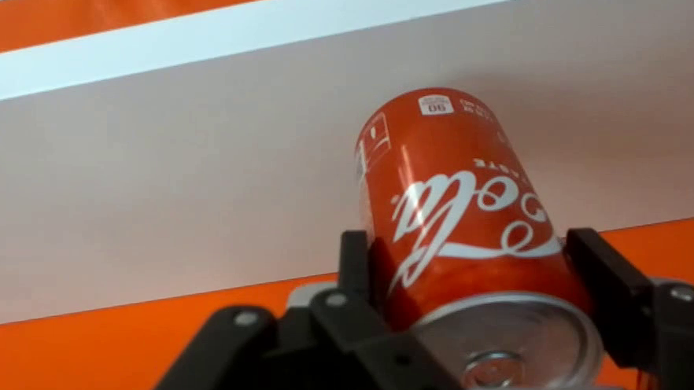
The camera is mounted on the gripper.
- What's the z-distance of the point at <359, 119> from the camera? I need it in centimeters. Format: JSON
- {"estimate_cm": 24.4}
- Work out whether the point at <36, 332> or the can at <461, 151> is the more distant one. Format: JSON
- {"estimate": "point at <36, 332>"}
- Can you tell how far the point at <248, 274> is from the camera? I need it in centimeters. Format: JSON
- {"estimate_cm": 36.8}
